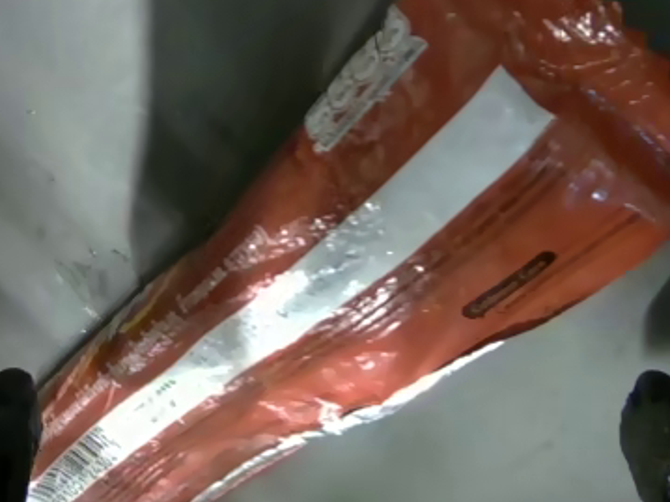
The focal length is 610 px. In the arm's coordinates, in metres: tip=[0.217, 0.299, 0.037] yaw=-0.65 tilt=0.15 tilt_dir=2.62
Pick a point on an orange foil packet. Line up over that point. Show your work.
Orange foil packet: at (435, 226)
Spot straight below the gripper: (320, 402)
Error right in the picture ~ 0.015 m
Error up in the picture ~ 0.034 m
Picture right, in the arm's axes = (cos(yaw), sin(yaw)) = (cos(-0.65), sin(-0.65)) = (0.796, -0.605)
Picture up, in the arm's axes = (-sin(yaw), cos(yaw)) = (0.605, 0.796)
Move = error right * picture right + error up * picture up = 0.015 * (0.796, -0.605) + 0.034 * (0.605, 0.796) = (0.033, 0.018) m
Target = tip + move = (0.217, 0.299) + (0.033, 0.018) = (0.250, 0.317) m
Distance to move = sqrt(0.033**2 + 0.018**2) = 0.038 m
Lined up to begin with (within 0.02 m)? 0.038 >= 0.02, so no
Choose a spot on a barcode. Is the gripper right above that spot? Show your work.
Barcode: at (81, 478)
Spot straight below the gripper: (320, 402)
Error right in the picture ~ -0.051 m
Error up in the picture ~ -0.037 m
Picture right, in the arm's axes = (cos(yaw), sin(yaw)) = (cos(-0.65), sin(-0.65)) = (0.796, -0.605)
Picture up, in the arm's axes = (-sin(yaw), cos(yaw)) = (0.605, 0.796)
Move = error right * picture right + error up * picture up = -0.051 * (0.796, -0.605) + (-0.037) * (0.605, 0.796) = (-0.063, 0.001) m
Target = tip + move = (0.217, 0.299) + (-0.063, 0.001) = (0.154, 0.300) m
Distance to move = sqrt((-0.063)**2 + 0.001**2) = 0.063 m
Lined up (within 0.02 m)? 0.063 >= 0.02, so no
